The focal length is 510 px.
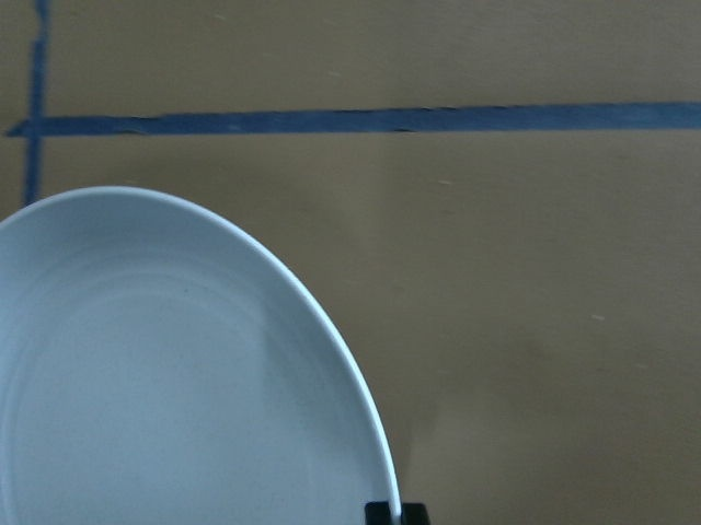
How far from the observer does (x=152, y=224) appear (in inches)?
7.80

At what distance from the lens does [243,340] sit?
19.7cm

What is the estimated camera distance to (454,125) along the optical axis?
0.681 feet

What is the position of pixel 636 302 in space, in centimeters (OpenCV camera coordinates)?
(10.7, 1.6, 19.0)

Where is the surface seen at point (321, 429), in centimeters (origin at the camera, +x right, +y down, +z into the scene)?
(-1.1, 6.3, 18.8)

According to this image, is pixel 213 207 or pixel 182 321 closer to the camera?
pixel 182 321

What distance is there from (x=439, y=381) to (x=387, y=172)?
8.9 centimetres

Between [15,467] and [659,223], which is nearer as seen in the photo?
[659,223]

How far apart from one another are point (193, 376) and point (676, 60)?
221 mm

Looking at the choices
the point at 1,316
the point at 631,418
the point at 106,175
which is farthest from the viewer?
the point at 106,175

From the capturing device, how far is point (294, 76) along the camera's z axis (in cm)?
22.5

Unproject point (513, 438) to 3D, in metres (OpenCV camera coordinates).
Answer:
(0.062, 0.069, 0.196)

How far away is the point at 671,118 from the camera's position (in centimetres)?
18.9

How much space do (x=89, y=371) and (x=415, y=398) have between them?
0.136 m

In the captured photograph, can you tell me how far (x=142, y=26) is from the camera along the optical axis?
0.245m

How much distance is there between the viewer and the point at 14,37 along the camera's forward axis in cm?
26.3

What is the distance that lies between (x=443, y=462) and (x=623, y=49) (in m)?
0.175

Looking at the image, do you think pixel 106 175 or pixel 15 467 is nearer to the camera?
pixel 15 467

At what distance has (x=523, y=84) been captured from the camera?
0.202m

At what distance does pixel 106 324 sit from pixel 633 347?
20.8 centimetres

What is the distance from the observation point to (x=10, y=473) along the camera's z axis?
21.8 centimetres

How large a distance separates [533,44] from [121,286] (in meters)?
0.193

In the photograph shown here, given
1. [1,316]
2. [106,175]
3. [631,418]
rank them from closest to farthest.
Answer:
[631,418] → [1,316] → [106,175]
